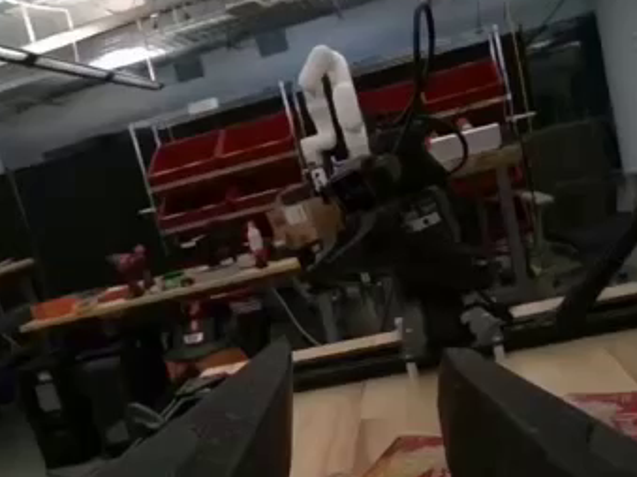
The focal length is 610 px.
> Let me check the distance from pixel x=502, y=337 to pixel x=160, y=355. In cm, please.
224.4 cm.
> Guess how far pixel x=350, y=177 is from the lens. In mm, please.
639 mm.
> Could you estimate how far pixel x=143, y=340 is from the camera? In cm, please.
270.6 cm.
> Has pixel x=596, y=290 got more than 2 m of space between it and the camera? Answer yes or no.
No.
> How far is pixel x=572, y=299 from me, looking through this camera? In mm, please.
703 mm.
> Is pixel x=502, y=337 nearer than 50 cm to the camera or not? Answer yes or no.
No.
